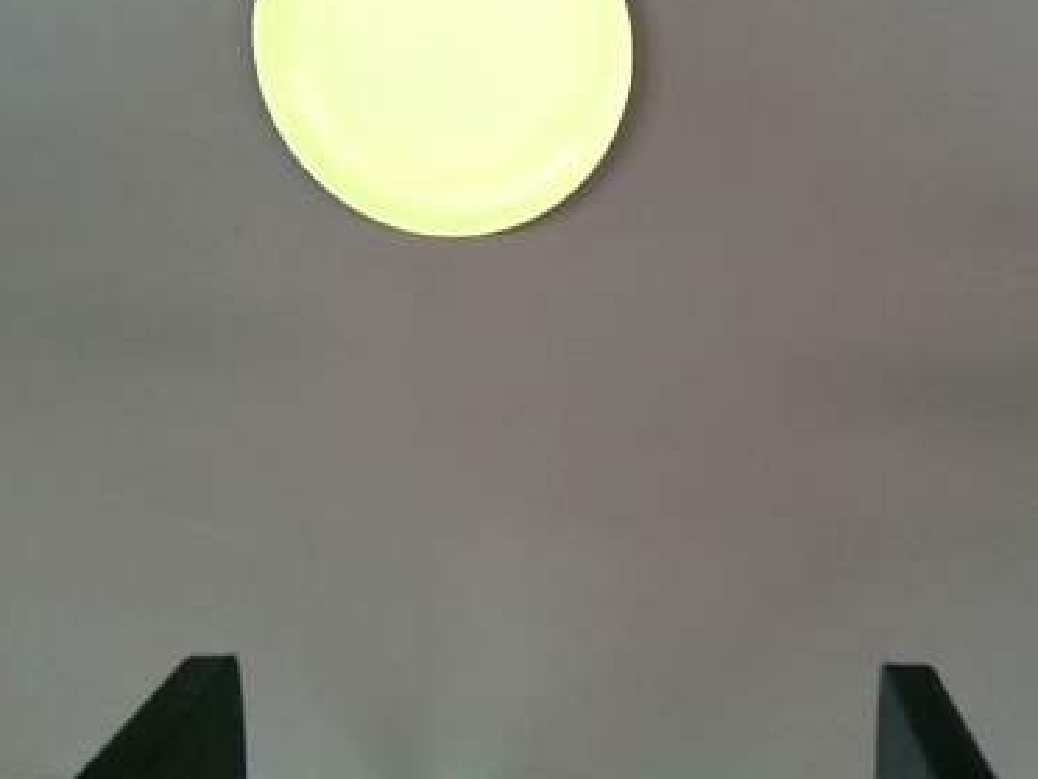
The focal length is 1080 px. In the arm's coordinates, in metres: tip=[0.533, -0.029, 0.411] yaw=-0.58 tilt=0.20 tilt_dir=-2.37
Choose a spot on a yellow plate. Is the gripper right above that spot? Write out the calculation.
Yellow plate: pixel (442, 20)
Going straight down, the gripper lands at: (648, 165)
Offset right in the image: about -0.102 m
Offset up in the image: about 0.074 m
Image right, in the arm's axes = (cos(yaw), sin(yaw)) = (cos(-0.58), sin(-0.58)) = (0.836, -0.548)
Image up, in the arm's axes = (-sin(yaw), cos(yaw)) = (0.548, 0.836)
Move = offset right * image right + offset up * image up = -0.102 * (0.836, -0.548) + 0.074 * (0.548, 0.836) = (-0.045, 0.118) m
New position = tip + move = (0.533, -0.029) + (-0.045, 0.118) = (0.488, 0.089) m
Length of the move = sqrt((-0.045)^2 + 0.118^2) = 0.126 m
Lined up (within 0.02 m)? 0.126 >= 0.02, so no
